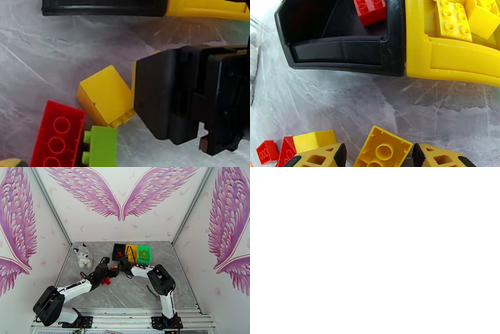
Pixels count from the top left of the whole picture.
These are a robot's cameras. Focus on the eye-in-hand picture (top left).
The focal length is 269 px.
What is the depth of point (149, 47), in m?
0.275
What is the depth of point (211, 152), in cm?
14.2
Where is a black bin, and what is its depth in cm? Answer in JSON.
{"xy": [91, 2], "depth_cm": 23.6}
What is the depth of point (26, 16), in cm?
24.5
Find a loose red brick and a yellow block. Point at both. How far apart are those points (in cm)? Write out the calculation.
Loose red brick: at (58, 144), depth ≈ 18.1 cm
Yellow block: at (104, 96), depth ≈ 20.1 cm
Difference in the image plane ≈ 4.9 cm
Depth difference = 20.1 − 18.1 = 2.0 cm
Straight-line distance = √(difference in the image plane² + depth difference²) = √(4.9² + 2.0²) = 5.3 cm
